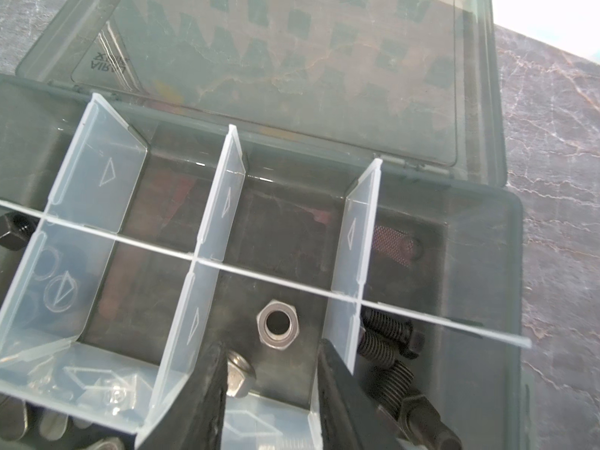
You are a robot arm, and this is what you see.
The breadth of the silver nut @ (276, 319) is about 23 millimeters.
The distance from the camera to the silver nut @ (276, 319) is 155 millimeters.
